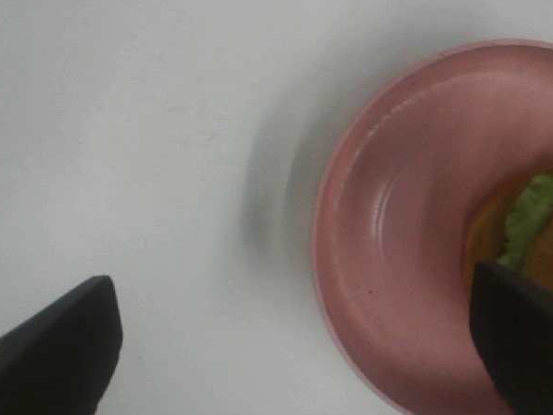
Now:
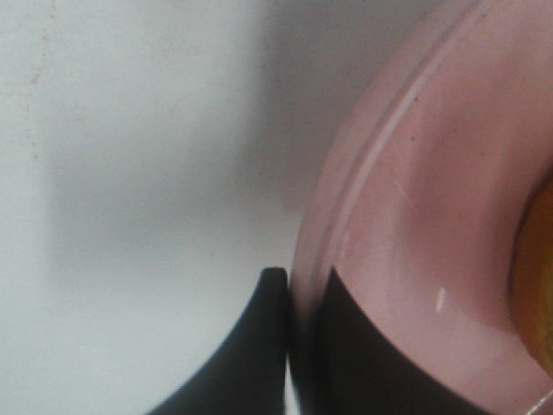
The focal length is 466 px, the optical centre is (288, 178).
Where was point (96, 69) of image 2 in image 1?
[230, 145]
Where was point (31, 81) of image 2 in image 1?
[199, 149]
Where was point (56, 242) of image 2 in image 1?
[194, 239]
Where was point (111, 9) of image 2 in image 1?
[242, 116]
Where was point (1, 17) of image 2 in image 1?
[191, 118]
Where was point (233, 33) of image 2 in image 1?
[300, 130]
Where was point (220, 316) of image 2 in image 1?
[281, 305]
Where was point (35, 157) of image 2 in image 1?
[193, 188]
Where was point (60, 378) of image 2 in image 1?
[180, 333]
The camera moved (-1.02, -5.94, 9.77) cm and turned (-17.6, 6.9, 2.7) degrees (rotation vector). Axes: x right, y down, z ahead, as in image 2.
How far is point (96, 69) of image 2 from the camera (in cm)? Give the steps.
Match in image 1: (230, 145)
Lens distortion: small
Corrected for the turn = (230, 145) rotated by (17.6, -6.9, -2.7) degrees = (160, -5)
Parallax in y = -5 - 69 = -74 px
Pixels from centre = -5 - 178 = -183 px
Depth = (focal length * move down - pixels from centre * move ahead) / parallax = (466 * (-5.94) - (-183) * 9.77) / (-74) = (-2768.04 - (-1787.91)) / (-74) = -980.13 / (-74) = 13.2 cm
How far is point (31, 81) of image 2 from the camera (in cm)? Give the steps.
Match in image 1: (199, 149)
Lens distortion: small
Corrected for the turn = (199, 149) rotated by (17.6, -6.9, -2.7) degrees = (125, 0)
Parallax in x = 125 - 31 = 94 px
Pixels from centre = 125 - 288 = -163 px
Depth = (focal length * move right - pixels from centre * move ahead) / parallax = (466 * (-1.02) - (-163) * 9.77) / 94 = (-475.32 - (-1592.51)) / 94 = 1117.19 / 94 = 11.9 cm
